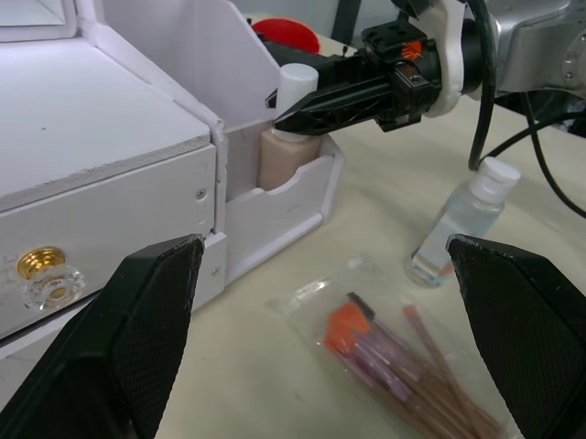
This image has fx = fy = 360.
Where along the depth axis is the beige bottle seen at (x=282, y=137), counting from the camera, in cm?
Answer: around 24.4 cm
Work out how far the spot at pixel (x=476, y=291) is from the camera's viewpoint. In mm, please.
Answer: around 87 mm
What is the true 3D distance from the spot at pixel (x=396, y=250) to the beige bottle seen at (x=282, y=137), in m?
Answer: around 0.131 m
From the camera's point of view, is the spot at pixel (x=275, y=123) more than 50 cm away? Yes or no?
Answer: no
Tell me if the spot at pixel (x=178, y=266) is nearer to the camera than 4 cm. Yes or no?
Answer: no
